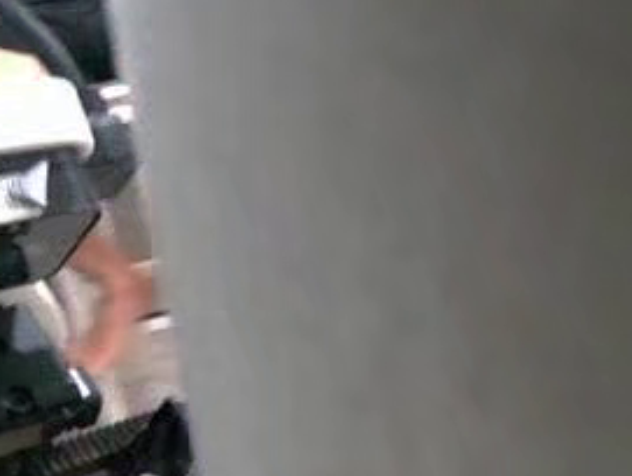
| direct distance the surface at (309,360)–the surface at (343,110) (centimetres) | 1.5 |
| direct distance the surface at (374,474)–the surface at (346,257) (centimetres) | 1.3 |
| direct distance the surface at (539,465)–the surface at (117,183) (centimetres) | 13.5 |
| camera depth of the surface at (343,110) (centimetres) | 4.8 |
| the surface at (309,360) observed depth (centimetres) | 5.4 |
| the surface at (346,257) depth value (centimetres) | 5.1 |
